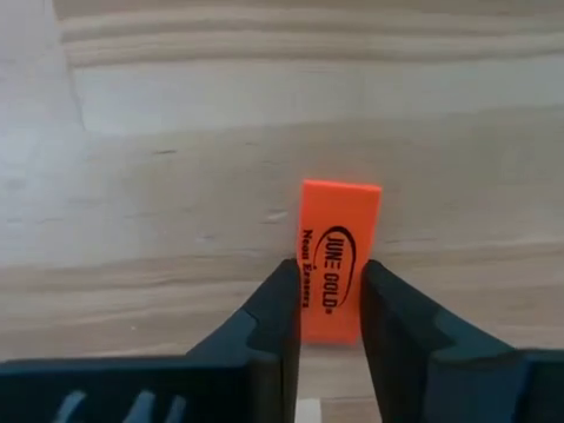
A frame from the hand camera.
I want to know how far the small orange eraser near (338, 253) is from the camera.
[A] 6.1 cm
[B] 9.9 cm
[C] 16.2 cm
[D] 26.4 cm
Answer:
B
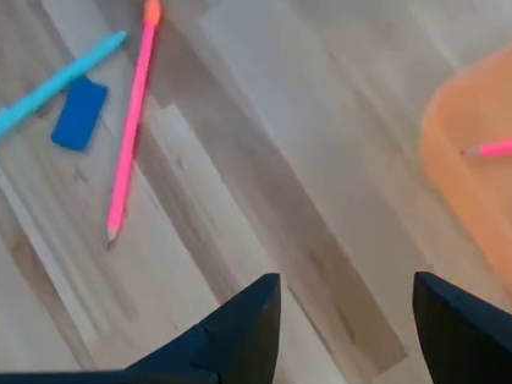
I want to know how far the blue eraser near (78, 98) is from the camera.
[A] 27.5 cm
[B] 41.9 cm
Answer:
A
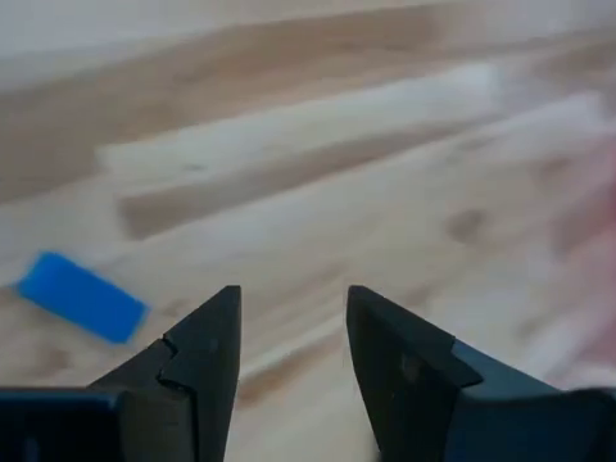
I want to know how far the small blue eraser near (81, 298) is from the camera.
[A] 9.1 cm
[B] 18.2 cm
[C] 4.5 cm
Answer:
B
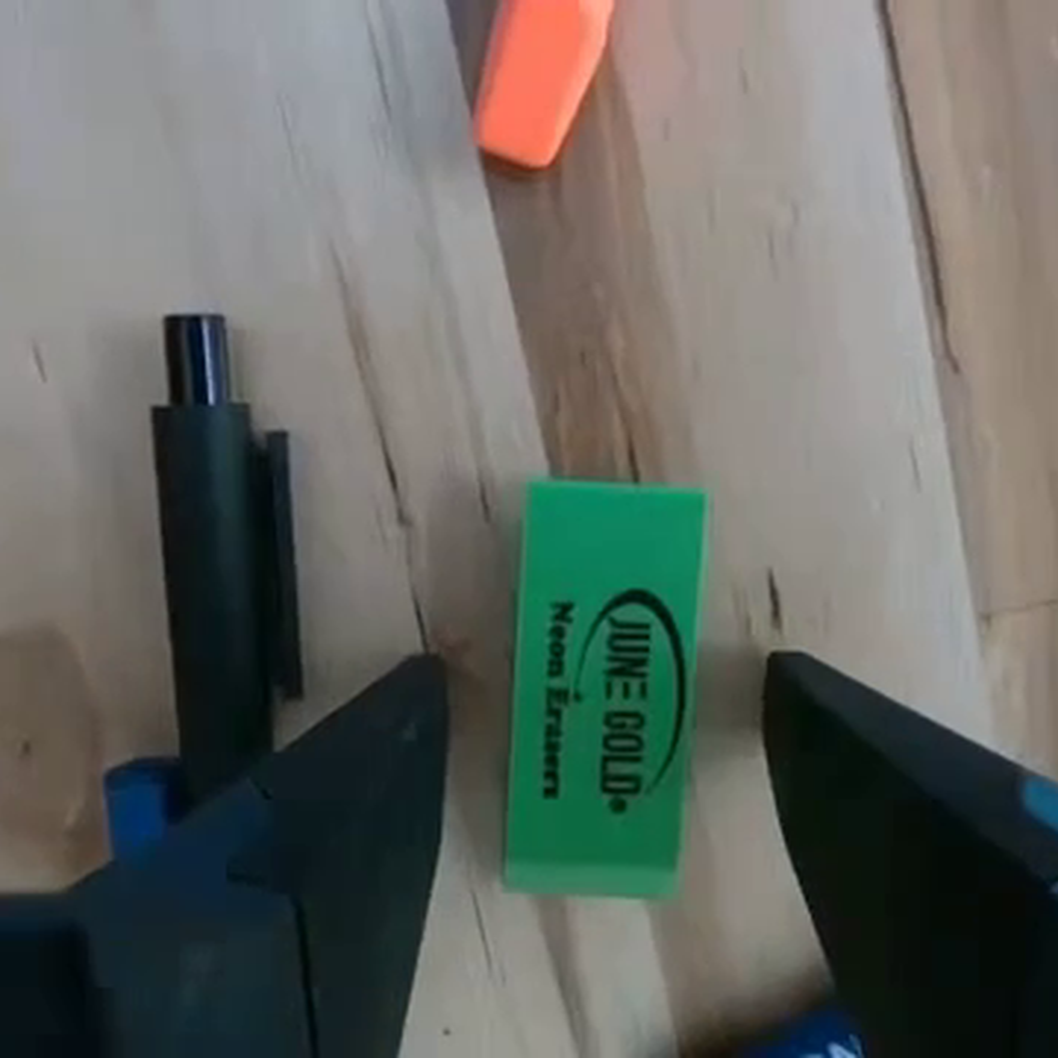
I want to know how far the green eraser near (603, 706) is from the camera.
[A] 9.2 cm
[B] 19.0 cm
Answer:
A
